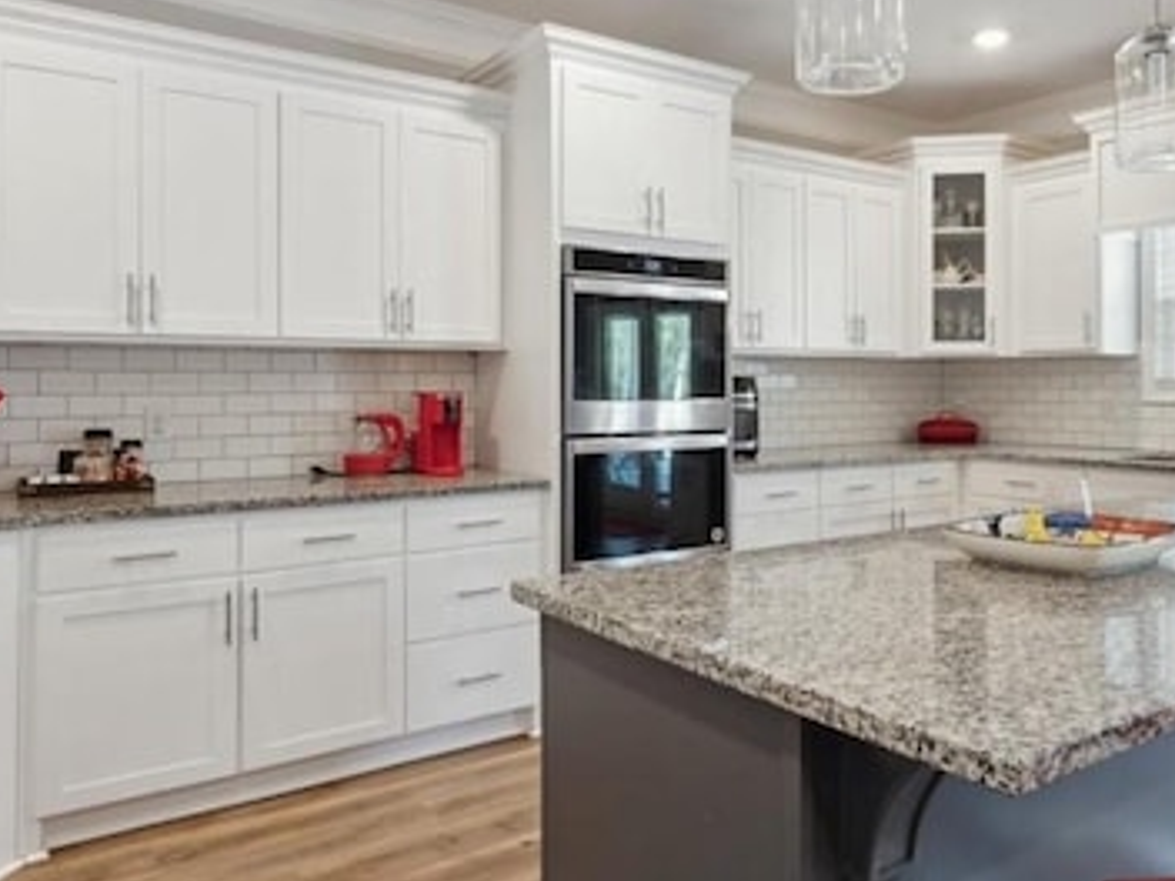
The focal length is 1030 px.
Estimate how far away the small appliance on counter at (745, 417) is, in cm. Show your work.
Edge pixels: (745, 374), (746, 459)
Physical size ≈ 38.3 cm
Apparent size = sqrt((746 - 745)^2 + (459 - 374)^2) = 85 px
Depth = focal length * physical size / apparent size = 1030 * 38.3 / 85 = 464.1 cm
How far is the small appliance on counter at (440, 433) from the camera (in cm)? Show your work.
Edge pixels: (437, 390), (437, 477)
Physical size ≈ 31.6 cm
Apparent size = 477 - 390 = 87 px
Depth = focal length * physical size / apparent size = 1030 * 31.6 / 87 = 374.1 cm
